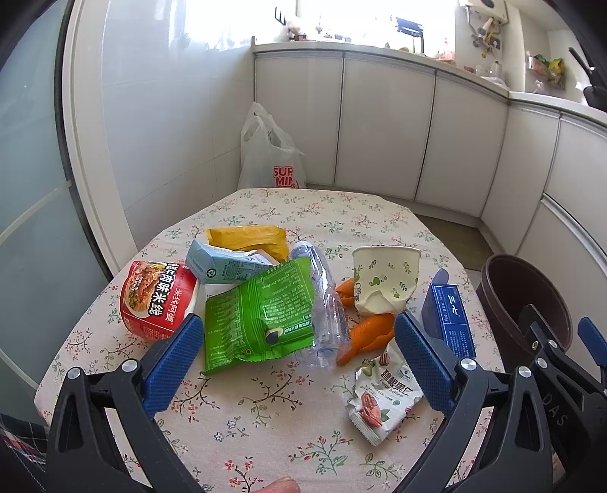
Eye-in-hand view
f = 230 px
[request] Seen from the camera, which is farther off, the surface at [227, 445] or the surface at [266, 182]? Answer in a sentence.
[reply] The surface at [266, 182] is the more distant one.
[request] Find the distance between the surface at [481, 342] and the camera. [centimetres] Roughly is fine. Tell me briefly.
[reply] Roughly 23 cm.
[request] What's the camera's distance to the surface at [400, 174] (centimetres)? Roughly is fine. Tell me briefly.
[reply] 97 cm, roughly.
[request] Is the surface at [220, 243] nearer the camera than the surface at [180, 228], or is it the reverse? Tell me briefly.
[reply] Closer: the surface at [220, 243]
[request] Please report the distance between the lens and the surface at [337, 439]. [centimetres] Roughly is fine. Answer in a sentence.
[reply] That's 16 cm.
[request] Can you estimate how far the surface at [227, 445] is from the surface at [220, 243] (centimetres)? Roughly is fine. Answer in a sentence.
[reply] That's roughly 27 cm.
